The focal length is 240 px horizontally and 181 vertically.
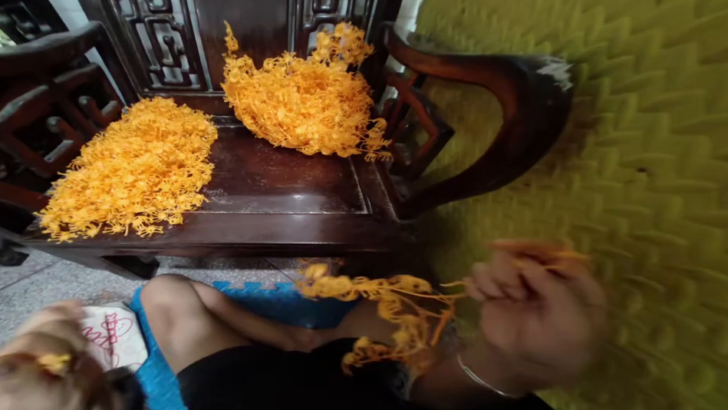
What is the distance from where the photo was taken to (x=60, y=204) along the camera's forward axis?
24.4 centimetres

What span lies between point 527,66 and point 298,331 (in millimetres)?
615

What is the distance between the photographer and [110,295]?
0.434 m

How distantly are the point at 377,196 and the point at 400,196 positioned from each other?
0.042m

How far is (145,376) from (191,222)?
476mm

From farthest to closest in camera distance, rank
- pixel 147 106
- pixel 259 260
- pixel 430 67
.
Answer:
pixel 259 260 → pixel 147 106 → pixel 430 67

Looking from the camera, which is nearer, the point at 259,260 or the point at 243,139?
the point at 243,139

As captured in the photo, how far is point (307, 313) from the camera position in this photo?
56.1 cm

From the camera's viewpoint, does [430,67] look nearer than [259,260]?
Yes

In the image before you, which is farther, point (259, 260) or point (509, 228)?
point (259, 260)

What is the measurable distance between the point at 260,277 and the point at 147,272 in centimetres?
29.4

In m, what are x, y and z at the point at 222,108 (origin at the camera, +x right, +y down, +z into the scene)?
(-0.350, -0.330, 0.556)

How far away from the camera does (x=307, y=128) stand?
44.8 cm

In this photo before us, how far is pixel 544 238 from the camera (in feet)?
1.096

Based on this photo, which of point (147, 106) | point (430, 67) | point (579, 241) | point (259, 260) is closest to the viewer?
point (579, 241)

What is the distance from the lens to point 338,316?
602 millimetres

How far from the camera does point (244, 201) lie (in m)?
0.387

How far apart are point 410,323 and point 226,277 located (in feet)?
1.611

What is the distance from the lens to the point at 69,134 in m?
0.288

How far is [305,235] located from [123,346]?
1.649 ft

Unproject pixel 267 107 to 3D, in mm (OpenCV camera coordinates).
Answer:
(-176, -242, 431)

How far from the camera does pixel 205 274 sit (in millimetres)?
553

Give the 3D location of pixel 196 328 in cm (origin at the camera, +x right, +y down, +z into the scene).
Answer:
(-30.8, 31.3, 37.2)
